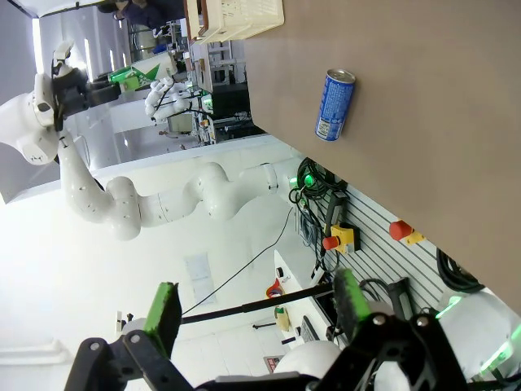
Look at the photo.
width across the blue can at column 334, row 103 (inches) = 2.0
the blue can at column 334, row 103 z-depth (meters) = 0.488
